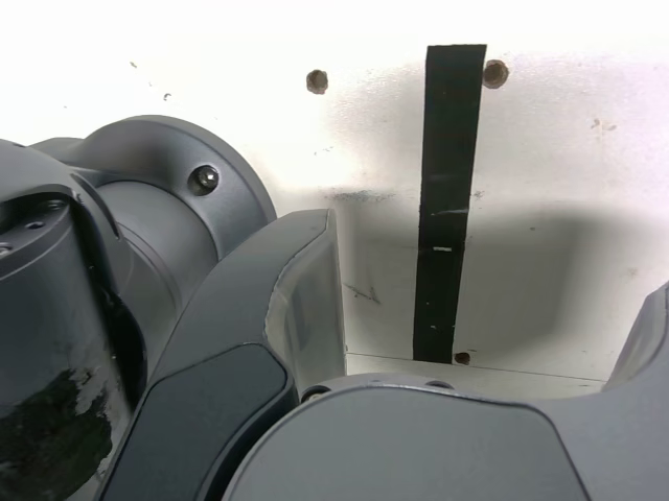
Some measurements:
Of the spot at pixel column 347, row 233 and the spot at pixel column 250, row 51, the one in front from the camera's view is the spot at pixel column 250, row 51.
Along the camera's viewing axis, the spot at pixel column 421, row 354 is 21.3cm out.
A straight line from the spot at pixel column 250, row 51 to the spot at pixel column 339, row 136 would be 4.6cm long.
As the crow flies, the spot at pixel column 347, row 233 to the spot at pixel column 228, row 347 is 11.7cm.
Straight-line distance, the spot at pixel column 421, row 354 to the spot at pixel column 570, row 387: 7.6cm.
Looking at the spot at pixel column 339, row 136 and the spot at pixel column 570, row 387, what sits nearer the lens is the spot at pixel column 339, row 136.
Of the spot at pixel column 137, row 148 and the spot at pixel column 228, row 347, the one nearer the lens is the spot at pixel column 228, row 347.
